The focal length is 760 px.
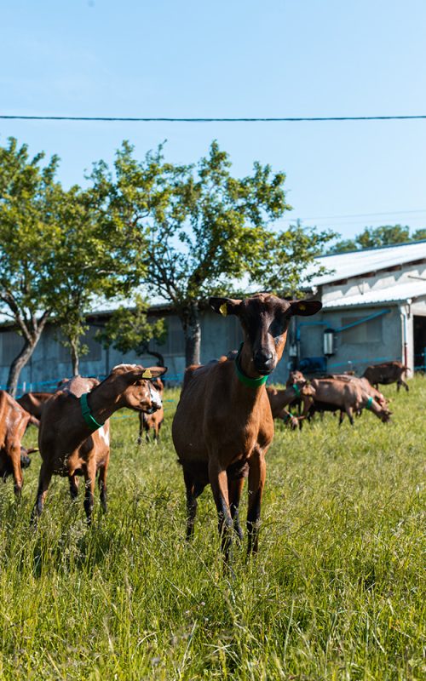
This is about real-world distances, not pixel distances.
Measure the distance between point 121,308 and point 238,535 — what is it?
20397 millimetres

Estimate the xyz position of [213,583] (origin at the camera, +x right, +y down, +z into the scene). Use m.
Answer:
(0.00, 1.44, 4.48)

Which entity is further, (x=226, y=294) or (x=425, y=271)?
(x=425, y=271)

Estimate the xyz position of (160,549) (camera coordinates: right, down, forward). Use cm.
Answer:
(-36, 144, 522)

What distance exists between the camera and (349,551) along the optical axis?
5.24m

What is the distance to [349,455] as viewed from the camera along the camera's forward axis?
432 inches

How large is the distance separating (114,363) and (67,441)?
92.0 ft

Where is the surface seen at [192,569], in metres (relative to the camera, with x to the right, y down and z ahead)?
(-0.13, 1.47, 4.85)

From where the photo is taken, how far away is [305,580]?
14.4 ft

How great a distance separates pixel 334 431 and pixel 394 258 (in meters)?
21.8

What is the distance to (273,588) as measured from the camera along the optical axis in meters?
4.50

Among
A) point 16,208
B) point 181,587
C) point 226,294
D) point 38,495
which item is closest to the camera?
point 181,587

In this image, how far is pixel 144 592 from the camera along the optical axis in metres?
4.61

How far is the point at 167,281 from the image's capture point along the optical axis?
21797 mm

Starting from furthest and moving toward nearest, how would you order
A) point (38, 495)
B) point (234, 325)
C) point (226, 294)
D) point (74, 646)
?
point (234, 325)
point (226, 294)
point (38, 495)
point (74, 646)

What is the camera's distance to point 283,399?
16.5 metres

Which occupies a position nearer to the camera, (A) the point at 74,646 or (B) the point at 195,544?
(A) the point at 74,646

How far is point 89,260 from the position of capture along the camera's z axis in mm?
21859

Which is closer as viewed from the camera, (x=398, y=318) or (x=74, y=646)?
(x=74, y=646)

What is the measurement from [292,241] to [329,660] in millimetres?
20231

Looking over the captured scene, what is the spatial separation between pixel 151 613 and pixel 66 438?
3188 millimetres

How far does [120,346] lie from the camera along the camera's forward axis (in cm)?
3192

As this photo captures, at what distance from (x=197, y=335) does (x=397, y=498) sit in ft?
51.7
